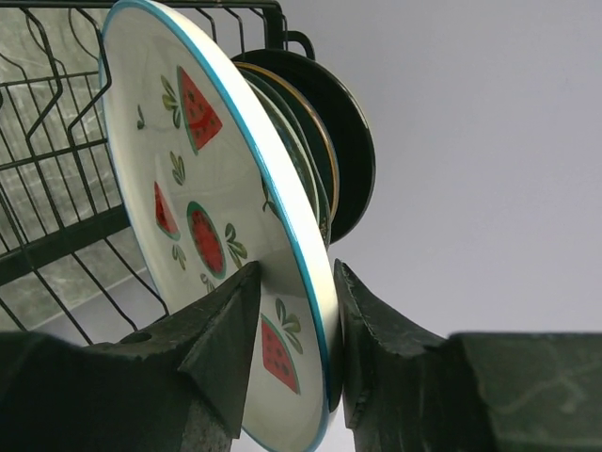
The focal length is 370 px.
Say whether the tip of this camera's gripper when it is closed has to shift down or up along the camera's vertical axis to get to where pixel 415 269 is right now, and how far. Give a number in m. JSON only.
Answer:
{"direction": "down", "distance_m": 0.031}

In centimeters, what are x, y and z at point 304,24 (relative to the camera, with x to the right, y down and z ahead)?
(-0.4, -20.0, 36.9)

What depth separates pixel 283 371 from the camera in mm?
147

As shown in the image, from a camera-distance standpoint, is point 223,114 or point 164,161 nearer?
point 223,114

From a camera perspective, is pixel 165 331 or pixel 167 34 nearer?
pixel 165 331

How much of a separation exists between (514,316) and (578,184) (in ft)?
0.467

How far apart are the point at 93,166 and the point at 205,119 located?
0.339 m

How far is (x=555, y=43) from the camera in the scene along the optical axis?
264 millimetres

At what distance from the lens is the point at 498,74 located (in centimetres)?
29.1

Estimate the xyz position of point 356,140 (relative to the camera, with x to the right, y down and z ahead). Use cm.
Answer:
(3.0, -5.3, 23.5)

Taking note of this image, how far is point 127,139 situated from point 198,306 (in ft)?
0.468

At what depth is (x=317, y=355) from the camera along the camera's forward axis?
11.8 centimetres

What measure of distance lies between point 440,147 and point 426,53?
8.2 centimetres

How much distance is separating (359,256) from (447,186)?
137 millimetres

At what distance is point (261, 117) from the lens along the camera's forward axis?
0.106 metres

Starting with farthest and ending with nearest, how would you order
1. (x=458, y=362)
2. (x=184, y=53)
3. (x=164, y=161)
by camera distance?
(x=164, y=161) > (x=184, y=53) > (x=458, y=362)

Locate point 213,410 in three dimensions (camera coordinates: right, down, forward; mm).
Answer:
(-21, 41, 82)

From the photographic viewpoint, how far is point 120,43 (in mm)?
155

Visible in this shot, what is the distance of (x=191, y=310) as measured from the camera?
9.3cm

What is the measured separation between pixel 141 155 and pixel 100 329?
0.366 metres

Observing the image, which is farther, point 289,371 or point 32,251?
point 32,251

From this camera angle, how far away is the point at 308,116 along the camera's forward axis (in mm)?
212

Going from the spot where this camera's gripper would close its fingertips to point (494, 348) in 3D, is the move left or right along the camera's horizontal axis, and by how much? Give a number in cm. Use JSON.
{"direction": "right", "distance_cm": 2.2}

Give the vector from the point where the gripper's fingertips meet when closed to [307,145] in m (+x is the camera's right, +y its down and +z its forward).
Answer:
(0.005, -0.060, 0.047)

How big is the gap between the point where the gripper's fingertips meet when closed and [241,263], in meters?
0.024

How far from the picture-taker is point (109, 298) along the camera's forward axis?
18.92 inches

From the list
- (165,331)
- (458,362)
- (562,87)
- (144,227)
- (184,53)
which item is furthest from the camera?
(562,87)
